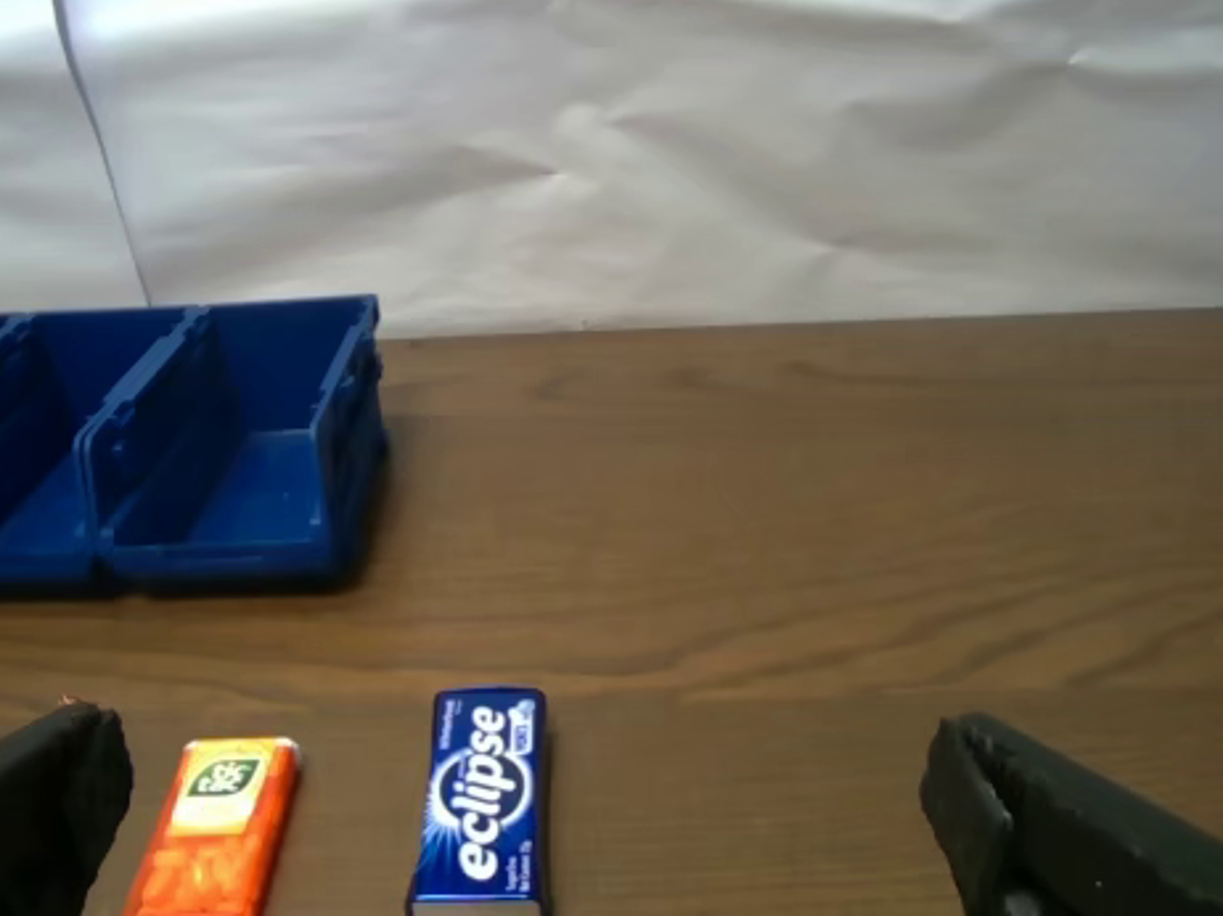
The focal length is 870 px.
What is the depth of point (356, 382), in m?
0.409
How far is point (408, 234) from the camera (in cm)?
57.4
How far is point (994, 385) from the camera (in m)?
0.520
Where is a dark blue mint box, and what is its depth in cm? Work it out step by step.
Pixel: (480, 874)
Opposite edges: (427, 802), (546, 802)
Size in pixels = 546 - 427 = 119 px
Real size ≈ 3.6 cm
Depth = focal length × real size / size in pixels = 870 × 3.6 / 119 = 26.3 cm
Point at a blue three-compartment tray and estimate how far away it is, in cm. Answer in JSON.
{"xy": [35, 448], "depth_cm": 46.8}
